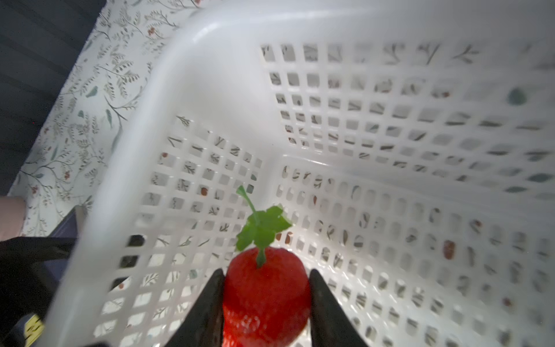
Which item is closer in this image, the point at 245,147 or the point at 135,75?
the point at 245,147

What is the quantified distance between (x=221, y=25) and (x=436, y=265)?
17.3cm

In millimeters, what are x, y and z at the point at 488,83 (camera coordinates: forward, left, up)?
(68, -76, 28)

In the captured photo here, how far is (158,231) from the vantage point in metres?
0.105

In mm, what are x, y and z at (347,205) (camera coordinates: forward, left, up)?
(147, -59, -25)

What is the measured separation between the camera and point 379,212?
138 millimetres

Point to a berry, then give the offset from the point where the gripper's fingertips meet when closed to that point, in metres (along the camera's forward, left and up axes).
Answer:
(266, 297), offset (-0.021, 0.002, 0.005)

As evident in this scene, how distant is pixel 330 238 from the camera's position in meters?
0.150

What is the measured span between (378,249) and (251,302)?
0.102 m

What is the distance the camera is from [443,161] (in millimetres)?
108

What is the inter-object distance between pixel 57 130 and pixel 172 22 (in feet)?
0.916

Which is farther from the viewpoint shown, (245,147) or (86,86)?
(86,86)

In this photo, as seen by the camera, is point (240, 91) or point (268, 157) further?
point (268, 157)

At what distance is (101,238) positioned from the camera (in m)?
0.083

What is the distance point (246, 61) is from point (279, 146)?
0.082m

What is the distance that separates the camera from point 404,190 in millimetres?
134

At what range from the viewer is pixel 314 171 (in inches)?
6.43

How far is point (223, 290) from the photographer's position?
7.9 cm
